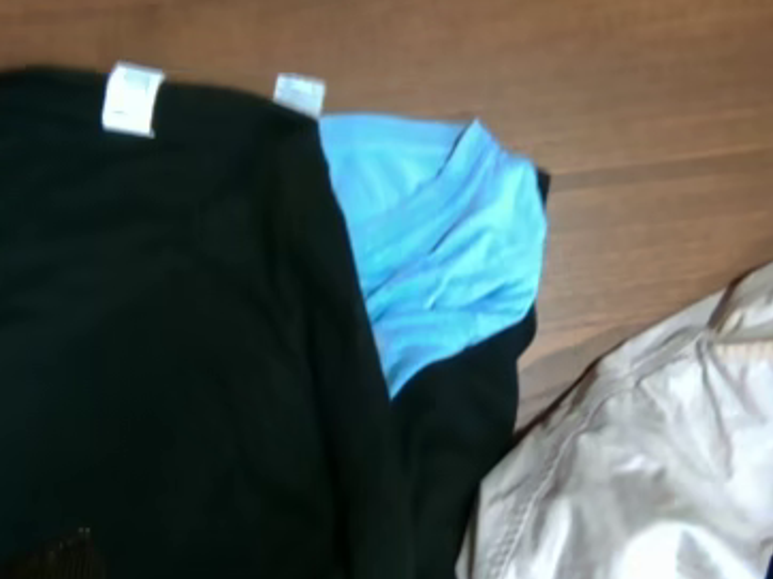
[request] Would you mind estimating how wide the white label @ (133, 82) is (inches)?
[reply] 1.0 inches
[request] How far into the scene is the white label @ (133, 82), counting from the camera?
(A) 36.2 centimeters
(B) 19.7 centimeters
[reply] (A) 36.2 centimeters
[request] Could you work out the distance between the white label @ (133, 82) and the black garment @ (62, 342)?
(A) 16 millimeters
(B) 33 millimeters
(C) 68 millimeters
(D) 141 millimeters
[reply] (D) 141 millimeters
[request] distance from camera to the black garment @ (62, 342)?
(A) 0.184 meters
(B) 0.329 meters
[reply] (B) 0.329 meters
